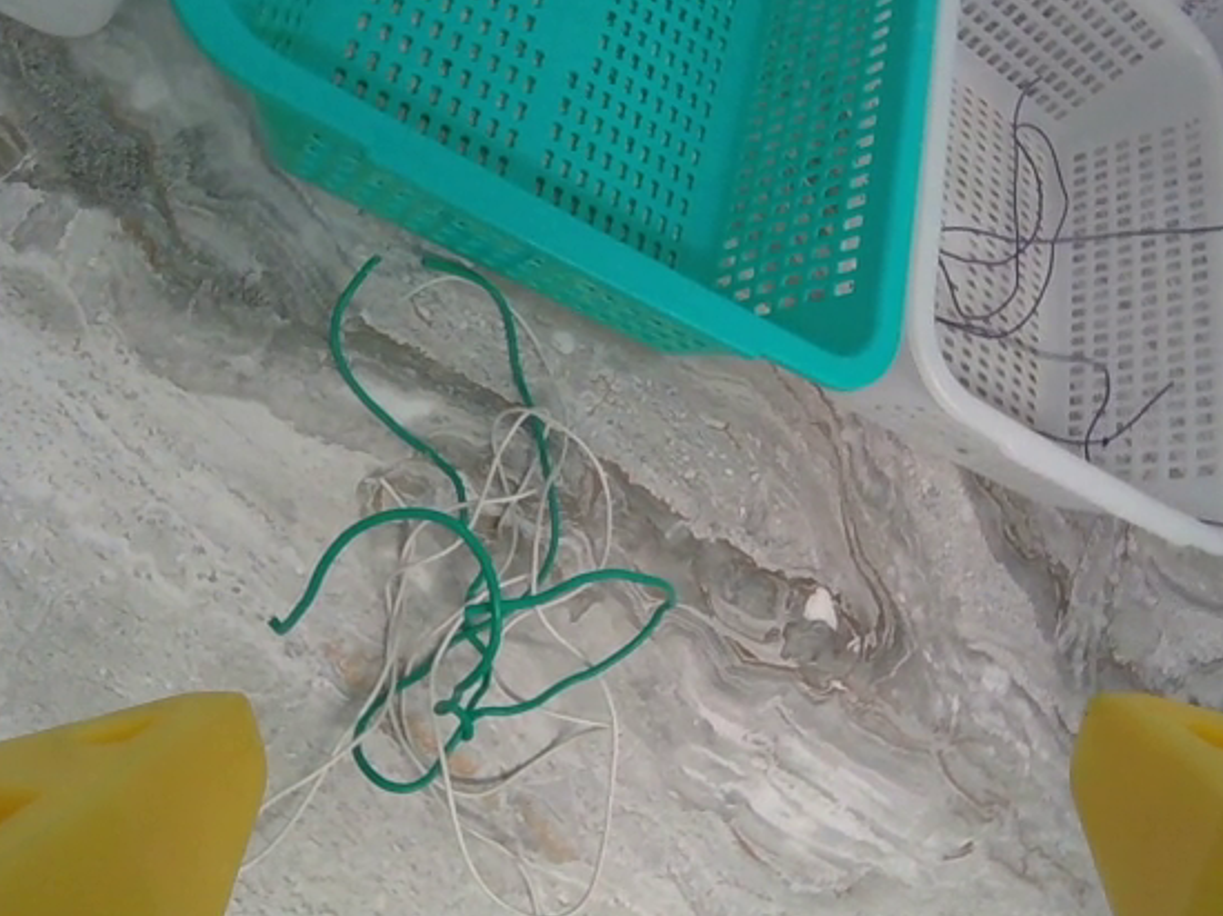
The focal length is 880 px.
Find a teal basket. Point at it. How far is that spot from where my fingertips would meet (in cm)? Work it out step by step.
Where the fingertips would meet: pixel (665, 743), depth ≈ 9.3 cm
Teal basket: pixel (639, 96), depth ≈ 42.2 cm
Ahead = object depth - fingertip depth = 42.2 - 9.3 = 32.9 cm
Right of the fingertips ≈ -0.8 cm
Down from the fingertips ≈ -18.9 cm
Total distance = sqrt(ahead^2 + right^2 + down^2) = sqrt(32.9^2 + (-0.8)^2 + (-18.9)^2) = 38.0 cm
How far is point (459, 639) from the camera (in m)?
0.320
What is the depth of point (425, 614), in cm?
31.9
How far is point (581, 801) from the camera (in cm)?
33.7
